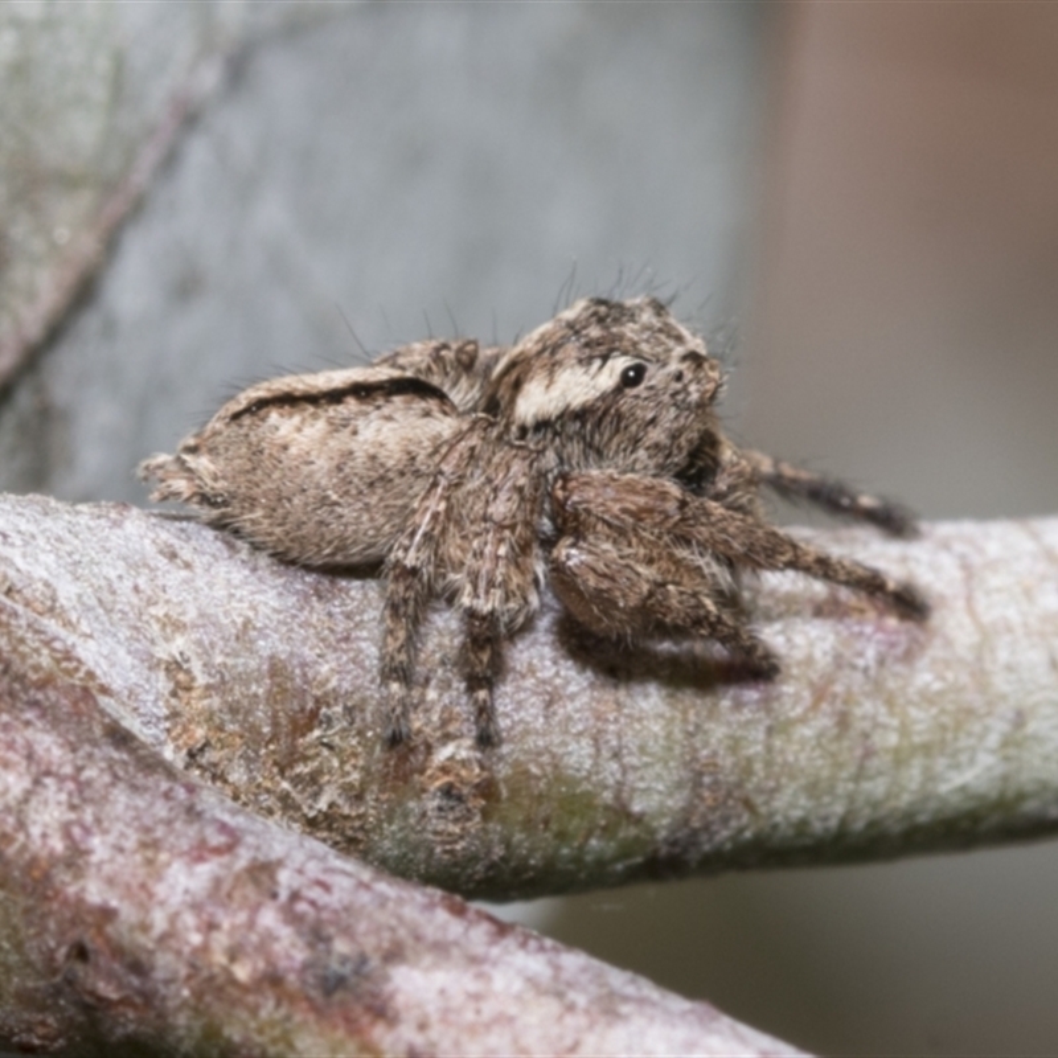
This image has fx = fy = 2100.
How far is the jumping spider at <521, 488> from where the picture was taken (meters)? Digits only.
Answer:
0.029
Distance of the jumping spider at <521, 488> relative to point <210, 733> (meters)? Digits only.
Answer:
0.006
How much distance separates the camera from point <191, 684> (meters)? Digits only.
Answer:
0.024
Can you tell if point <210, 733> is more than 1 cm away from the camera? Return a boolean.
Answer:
true
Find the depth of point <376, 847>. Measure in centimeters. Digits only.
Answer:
2.6
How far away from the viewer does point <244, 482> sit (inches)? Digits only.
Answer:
1.1
